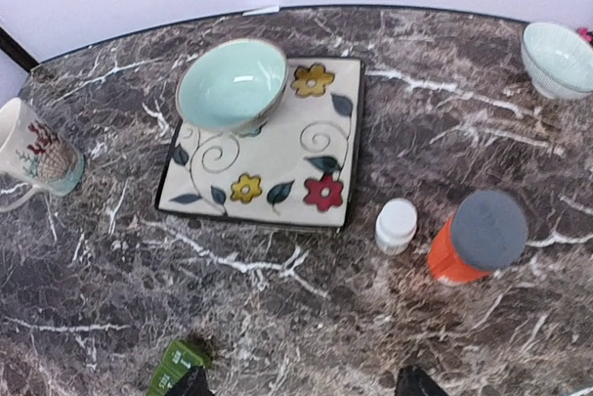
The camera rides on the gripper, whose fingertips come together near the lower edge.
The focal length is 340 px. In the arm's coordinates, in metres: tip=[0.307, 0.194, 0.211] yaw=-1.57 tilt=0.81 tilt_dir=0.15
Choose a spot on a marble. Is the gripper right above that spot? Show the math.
Marble: pixel (311, 321)
Where the gripper would land: (341, 349)
Gap right in the picture: about -0.027 m
Gap up in the picture: about 0.027 m
Picture right, in the arm's axes = (cos(yaw), sin(yaw)) = (cos(-1.57), sin(-1.57)) = (0.001, -1.000)
Picture up, in the arm's axes = (-sin(yaw), cos(yaw)) = (1.000, 0.001)
Move = gap right * picture right + gap up * picture up = -0.027 * (0.001, -1.000) + 0.027 * (1.000, 0.001) = (0.027, 0.027) m
New position = tip + move = (0.307, 0.194) + (0.027, 0.027) = (0.334, 0.221) m
Distance to move = sqrt(0.027^2 + 0.027^2) = 0.038 m
Lined up (within 0.02 m)? 0.038 >= 0.02, so no
